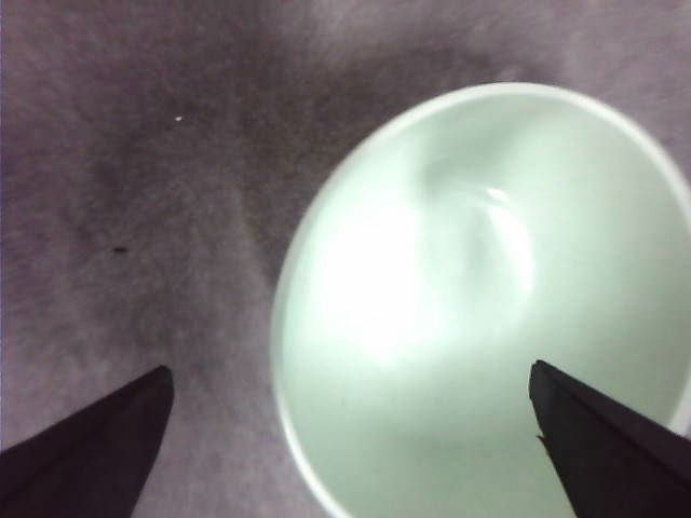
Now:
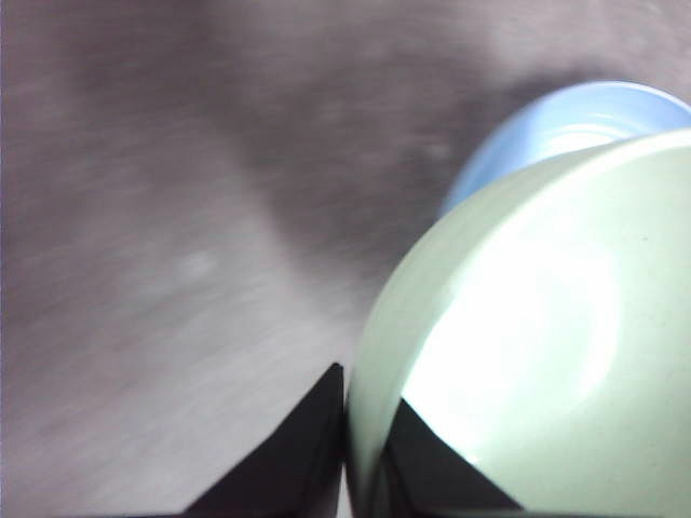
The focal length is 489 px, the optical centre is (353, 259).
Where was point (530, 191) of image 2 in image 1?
moved
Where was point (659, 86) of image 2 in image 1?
out of view
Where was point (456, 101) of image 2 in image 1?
out of view
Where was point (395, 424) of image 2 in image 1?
on the gripper
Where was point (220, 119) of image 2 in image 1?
out of view
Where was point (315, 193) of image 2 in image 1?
[644, 28]
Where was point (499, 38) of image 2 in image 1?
out of view
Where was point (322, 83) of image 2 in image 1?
out of view
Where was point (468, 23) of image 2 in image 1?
out of view
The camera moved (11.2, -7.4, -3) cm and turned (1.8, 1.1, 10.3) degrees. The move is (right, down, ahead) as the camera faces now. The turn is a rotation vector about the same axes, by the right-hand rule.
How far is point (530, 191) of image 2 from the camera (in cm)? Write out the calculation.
In image 1: it moved, so can't triangulate
Estimated depth ~ 8.2 cm
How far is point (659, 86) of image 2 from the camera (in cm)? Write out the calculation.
In image 1: out of view, so can't triangulate
Estimated depth ~ 28.0 cm
